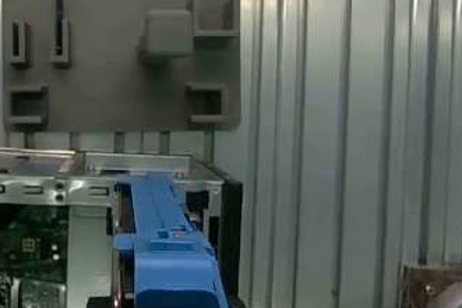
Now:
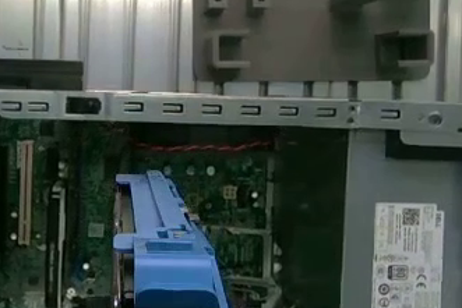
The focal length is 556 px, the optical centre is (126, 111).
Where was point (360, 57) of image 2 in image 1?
[170, 108]
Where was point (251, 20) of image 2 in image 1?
[60, 71]
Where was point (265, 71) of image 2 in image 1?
[73, 123]
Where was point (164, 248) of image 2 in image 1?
on the gripper
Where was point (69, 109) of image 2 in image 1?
out of view
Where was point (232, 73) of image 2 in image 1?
[39, 124]
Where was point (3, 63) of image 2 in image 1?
out of view
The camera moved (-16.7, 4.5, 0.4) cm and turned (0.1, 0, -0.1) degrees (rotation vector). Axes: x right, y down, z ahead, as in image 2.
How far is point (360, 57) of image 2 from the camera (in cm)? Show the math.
Same point in image 1: (170, 108)
Lens distortion: small
Without the rotation = (170, 108) rotated by (-0.1, 0, 0.1) degrees = (170, 109)
Disparity in x = 170 - 360 = -190 px
Pixels from centre = 170 - 126 = 44 px
Depth = (focal length * move right - pixels from centre * move ahead) / disparity = (556 * (-16.7) - 44 * 0.4) / (-190) = (-9285.2 - 17.6) / (-190) = -9302.8 / (-190) = 49.0 cm
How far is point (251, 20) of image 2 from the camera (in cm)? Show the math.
Same point in image 1: (60, 71)
Lens distortion: small
Without the rotation = (60, 71) rotated by (-0.1, 0, 0.1) degrees = (60, 72)
Disparity in x = 60 - 251 = -191 px
Pixels from centre = 60 - 126 = -66 px
Depth = (focal length * move right - pixels from centre * move ahead) / disparity = (556 * (-16.7) - (-66) * 0.4) / (-191) = (-9285.2 - (-26.4)) / (-191) = -9258.8 / (-191) = 48.5 cm
